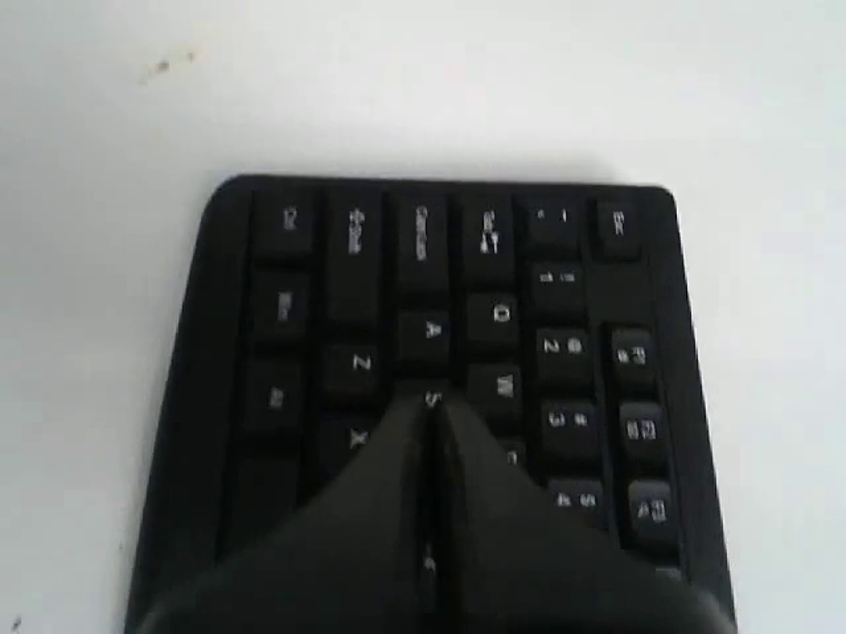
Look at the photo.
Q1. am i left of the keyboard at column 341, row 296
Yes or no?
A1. no

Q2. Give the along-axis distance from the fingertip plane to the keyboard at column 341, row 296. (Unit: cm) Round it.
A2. 6 centimeters

